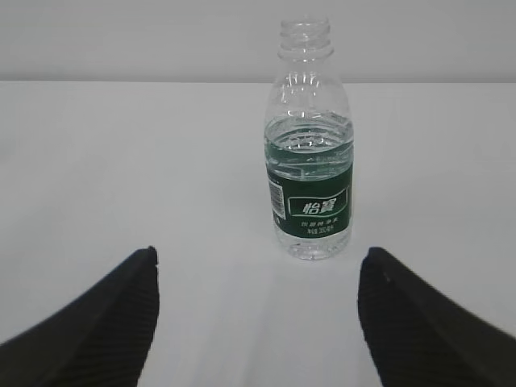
Does the bottle measure less than 90 mm from side to side?
Answer:
yes
If I'm looking through this camera, how far away is the bottle in mm? Reply in plain English.
Answer:
Roughly 258 mm from the viewpoint.
Please, the length of the bottle in mm? Reply in plain English.
Answer:
close to 175 mm
